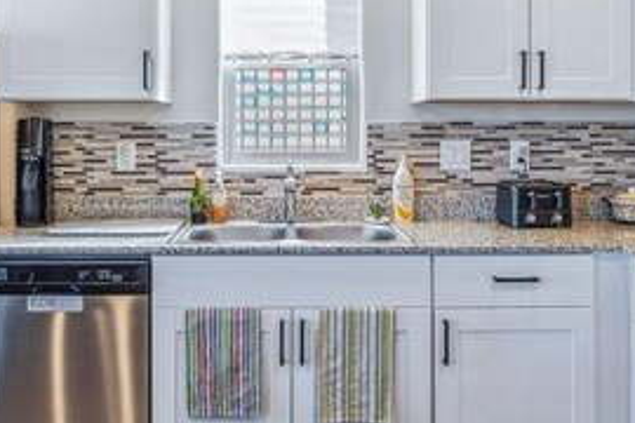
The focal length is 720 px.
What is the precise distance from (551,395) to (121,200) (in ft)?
5.84

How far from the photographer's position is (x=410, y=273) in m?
2.41

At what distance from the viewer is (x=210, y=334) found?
2384 mm

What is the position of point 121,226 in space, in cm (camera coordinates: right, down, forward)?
(-76, 5, 276)

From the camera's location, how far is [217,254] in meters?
2.37

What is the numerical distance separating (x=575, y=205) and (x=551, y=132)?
0.32 m

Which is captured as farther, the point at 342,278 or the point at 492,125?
the point at 492,125

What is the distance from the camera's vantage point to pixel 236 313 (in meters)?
2.39

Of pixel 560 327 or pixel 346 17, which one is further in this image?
pixel 346 17

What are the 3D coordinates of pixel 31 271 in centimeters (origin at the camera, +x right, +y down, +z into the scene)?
(-93, 19, 233)

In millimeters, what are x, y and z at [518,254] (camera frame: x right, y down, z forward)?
(653, 130, 2404)

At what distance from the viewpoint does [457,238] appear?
8.22ft

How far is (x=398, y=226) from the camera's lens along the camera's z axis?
283 centimetres

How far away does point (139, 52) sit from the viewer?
2.61 metres

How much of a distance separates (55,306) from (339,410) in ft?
3.22

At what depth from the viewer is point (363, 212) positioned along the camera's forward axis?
3.00 meters

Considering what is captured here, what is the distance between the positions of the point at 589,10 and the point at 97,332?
2110mm

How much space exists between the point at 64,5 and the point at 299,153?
1121mm

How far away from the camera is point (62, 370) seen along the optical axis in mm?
2380

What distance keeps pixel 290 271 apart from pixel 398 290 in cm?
36

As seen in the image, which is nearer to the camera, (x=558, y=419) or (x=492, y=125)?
(x=558, y=419)
